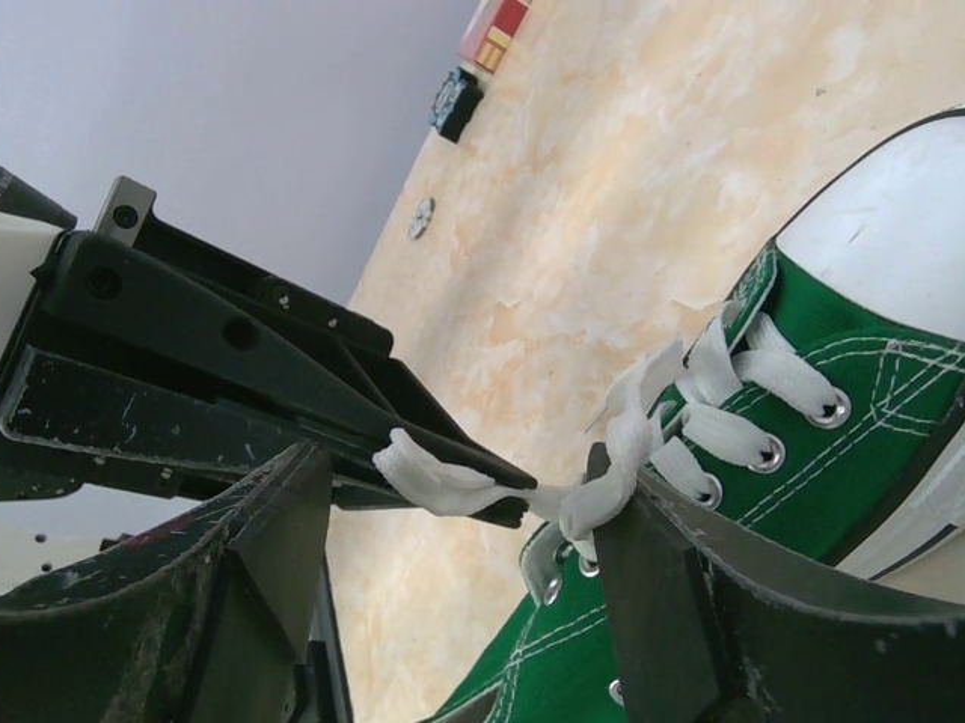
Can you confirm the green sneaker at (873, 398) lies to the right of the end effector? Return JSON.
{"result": true}
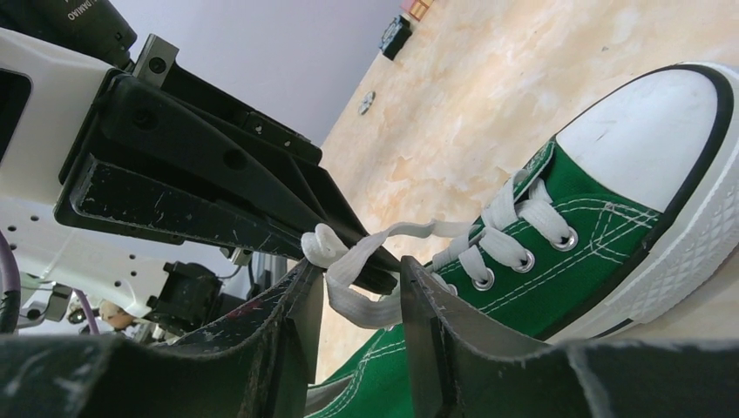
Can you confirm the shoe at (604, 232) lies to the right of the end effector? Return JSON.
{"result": true}
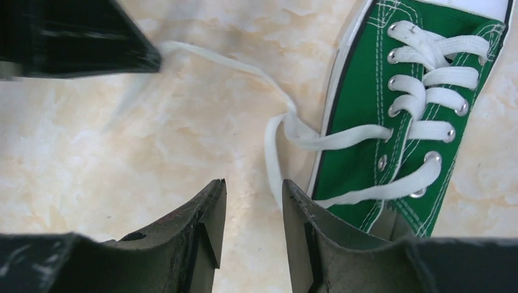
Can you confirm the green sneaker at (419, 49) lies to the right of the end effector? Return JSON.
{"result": true}
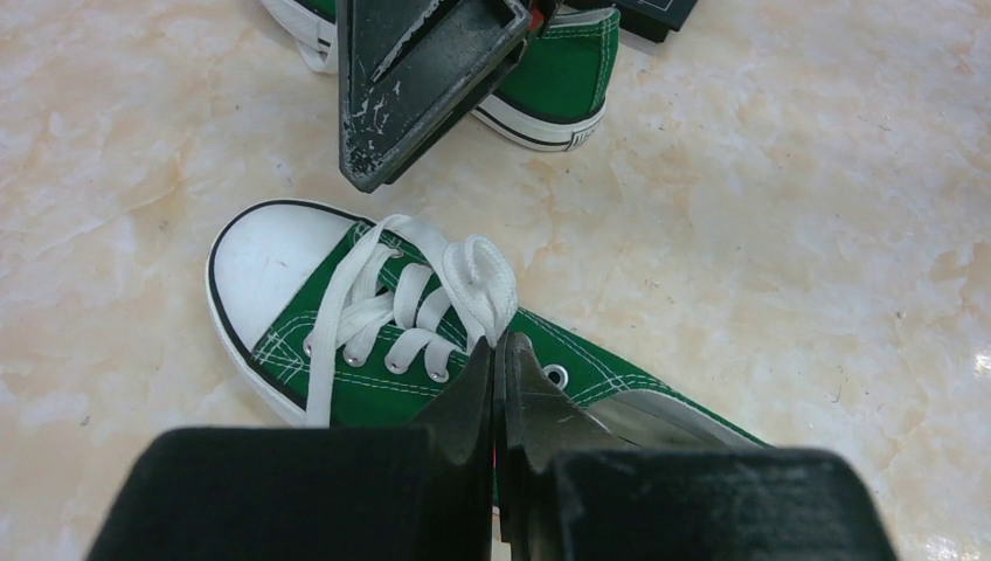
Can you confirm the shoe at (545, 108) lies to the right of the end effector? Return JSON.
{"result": true}
